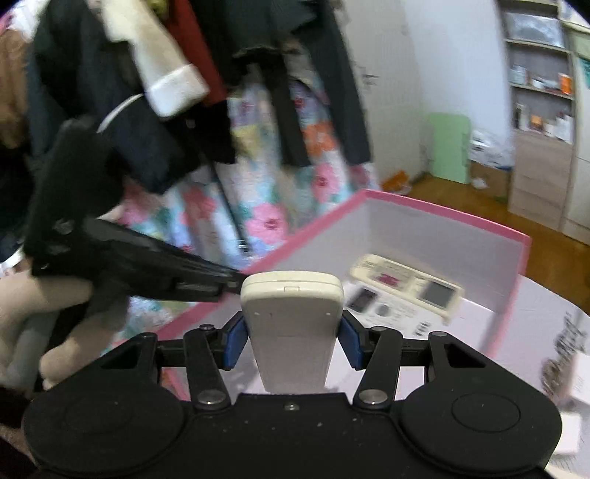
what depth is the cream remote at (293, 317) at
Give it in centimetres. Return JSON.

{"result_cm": 11.5}

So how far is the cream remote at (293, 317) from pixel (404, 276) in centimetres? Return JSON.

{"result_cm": 24.5}

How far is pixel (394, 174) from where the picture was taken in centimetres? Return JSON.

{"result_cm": 150.4}

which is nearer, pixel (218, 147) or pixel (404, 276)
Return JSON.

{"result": "pixel (404, 276)"}

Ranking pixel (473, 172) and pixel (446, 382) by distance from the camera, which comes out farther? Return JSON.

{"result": "pixel (473, 172)"}

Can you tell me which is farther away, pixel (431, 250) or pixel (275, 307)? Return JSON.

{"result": "pixel (431, 250)"}

